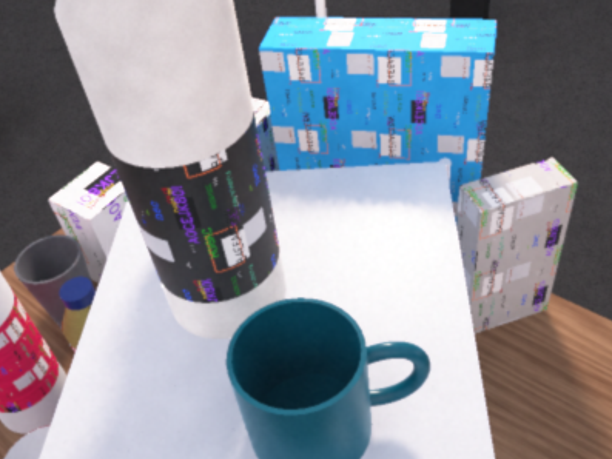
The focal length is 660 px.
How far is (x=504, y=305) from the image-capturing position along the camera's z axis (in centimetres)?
67.8

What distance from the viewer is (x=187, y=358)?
456 millimetres

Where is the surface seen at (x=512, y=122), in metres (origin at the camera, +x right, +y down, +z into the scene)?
(0.705, -0.364, 2.276)

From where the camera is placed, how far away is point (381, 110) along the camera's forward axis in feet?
1.935

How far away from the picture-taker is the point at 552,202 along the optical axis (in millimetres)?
592

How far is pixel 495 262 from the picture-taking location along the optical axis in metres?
0.625

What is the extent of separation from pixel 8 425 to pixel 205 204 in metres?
0.429

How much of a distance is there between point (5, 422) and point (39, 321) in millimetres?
144

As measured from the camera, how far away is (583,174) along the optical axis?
2.050 m

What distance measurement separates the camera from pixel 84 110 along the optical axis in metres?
2.626

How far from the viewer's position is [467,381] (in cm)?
42.0

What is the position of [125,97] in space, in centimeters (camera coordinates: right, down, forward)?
(-8.9, -6.5, 32.8)

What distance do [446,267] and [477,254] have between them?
12.9cm

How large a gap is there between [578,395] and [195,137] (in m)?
0.475
